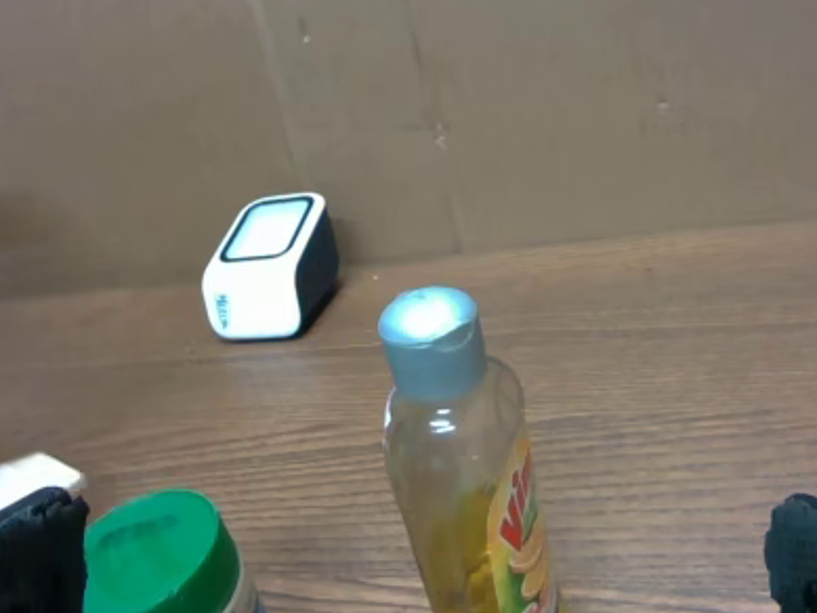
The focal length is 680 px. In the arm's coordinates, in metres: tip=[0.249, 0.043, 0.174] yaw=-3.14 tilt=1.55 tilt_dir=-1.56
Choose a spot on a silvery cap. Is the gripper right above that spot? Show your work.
Silvery cap: pixel (427, 324)
Going straight down, the gripper lands: below the image
Error right in the image ≈ -0.011 m
Error up in the image ≈ 0.107 m
Image right, in the arm's axes = (cos(yaw), sin(yaw)) = (cos(-3.14), sin(-3.14)) = (-1.000, -0.002)
Image up, in the arm's axes = (-sin(yaw), cos(yaw)) = (0.002, -1.000)
Move = error right · image right + error up · image up = -0.011 · (-1.000, -0.002) + 0.107 · (0.002, -1.000) = (0.011, -0.107) m
Goal = tip + move = (0.249, 0.043) + (0.011, -0.107) = (0.260, -0.064) m
Length of the move = √(0.011² + (-0.107)²) = 0.108 m
Lined up (within 0.02 m)? 0.108 ≥ 0.02, so no
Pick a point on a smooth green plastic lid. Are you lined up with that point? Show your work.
Smooth green plastic lid: pixel (156, 544)
Going straight down, the gripper lands: below the image
Error right in the image ≈ -0.135 m
Error up in the image ≈ 0.116 m
Image right, in the arm's axes = (cos(yaw), sin(yaw)) = (cos(-3.14), sin(-3.14)) = (-1.000, -0.002)
Image up, in the arm's axes = (-sin(yaw), cos(yaw)) = (0.002, -1.000)
Move = error right · image right + error up · image up = -0.135 · (-1.000, -0.002) + 0.116 · (0.002, -1.000) = (0.135, -0.116) m
Goal = tip + move = (0.249, 0.043) + (0.135, -0.116) = (0.384, -0.073) m
Length of the move = √(0.135² + (-0.116)²) = 0.178 m
Lined up (within 0.02 m)? 0.178 ≥ 0.02, so no
